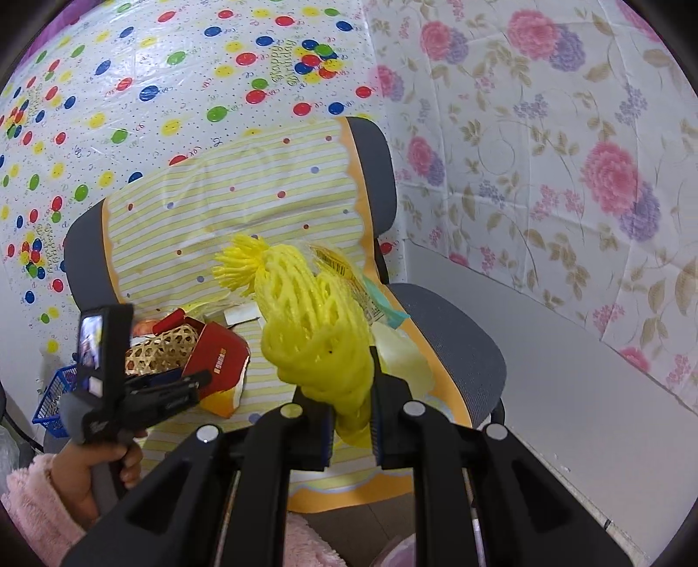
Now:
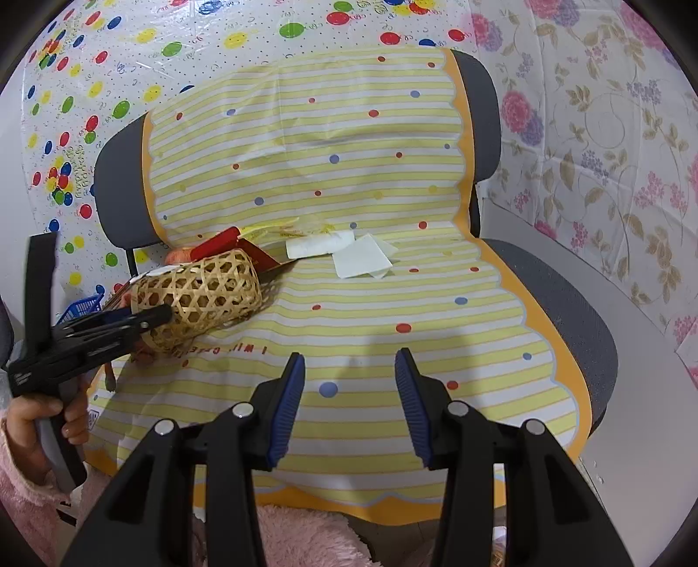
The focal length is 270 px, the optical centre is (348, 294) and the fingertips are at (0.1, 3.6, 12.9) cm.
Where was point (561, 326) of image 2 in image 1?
[441, 351]
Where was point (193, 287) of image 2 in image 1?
[157, 354]
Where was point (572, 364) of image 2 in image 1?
[449, 382]
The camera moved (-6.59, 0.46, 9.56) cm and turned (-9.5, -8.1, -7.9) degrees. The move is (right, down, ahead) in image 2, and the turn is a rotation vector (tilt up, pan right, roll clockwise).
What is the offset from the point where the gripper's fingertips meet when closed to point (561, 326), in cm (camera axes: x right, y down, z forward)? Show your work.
Same point in image 1: (441, 351)
Lens distortion: too large to triangulate
Depth: about 21.0 cm
Right of the camera: about 21.8 cm
Down from the camera: about 3.2 cm
From the fingertips = (right, down, depth) - fingertips = (21.8, 3.2, 21.0) - (0.1, 3.6, 12.9) = (21.7, -0.4, 8.1) cm
Between the fingers? no
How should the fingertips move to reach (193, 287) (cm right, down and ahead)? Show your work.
Same point in image 1: (157, 354)
Lens distortion: too large to triangulate
Depth: about 22.7 cm
Right of the camera: about -14.8 cm
Down from the camera: about -0.7 cm
From the fingertips = (right, down, depth) - fingertips = (-14.8, -0.7, 22.7) - (0.1, 3.6, 12.9) = (-14.9, -4.3, 9.8) cm
Between the fingers? no
